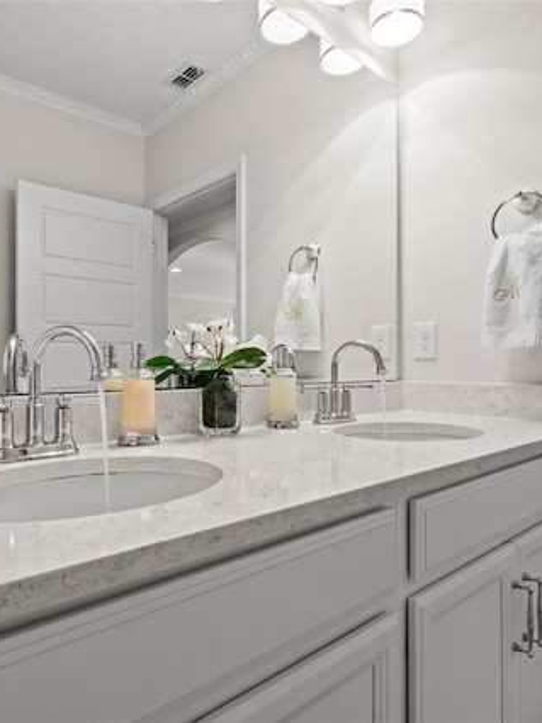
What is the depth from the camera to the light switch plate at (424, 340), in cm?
167.9
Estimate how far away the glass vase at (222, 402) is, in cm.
114.7
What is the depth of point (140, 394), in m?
1.022
